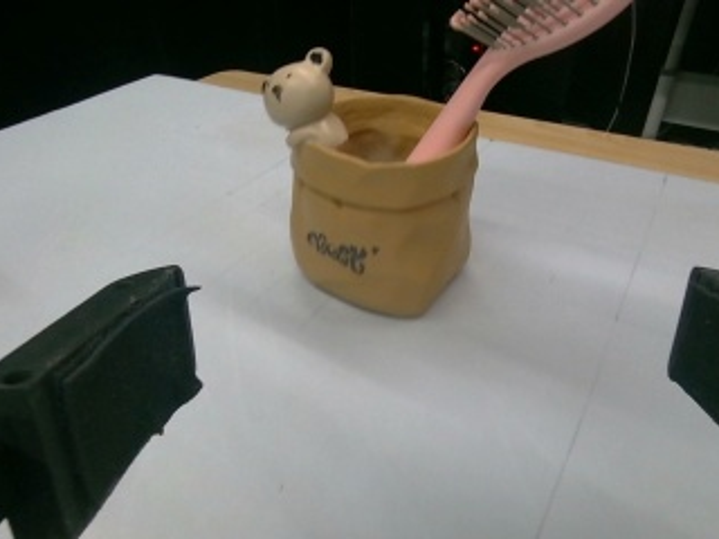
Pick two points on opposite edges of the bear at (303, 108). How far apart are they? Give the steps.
Real size ≈ 2.9 cm
Edges: (294, 64), (310, 141)
Size in pixels = √((310 - 294)² + (141 - 64)²) = 79 px
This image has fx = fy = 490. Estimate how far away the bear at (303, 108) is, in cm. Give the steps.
Distance = focal length · real size / size in pixels = 490 · 2.9 / 79 = 18.0 cm
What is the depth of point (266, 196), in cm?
31.3
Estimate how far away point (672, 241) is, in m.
0.255
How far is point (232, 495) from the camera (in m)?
0.159
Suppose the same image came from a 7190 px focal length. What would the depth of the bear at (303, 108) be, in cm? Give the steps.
Distance = focal length · real size / size in pixels = 7190 · 2.9 / 79 = 263.9 cm
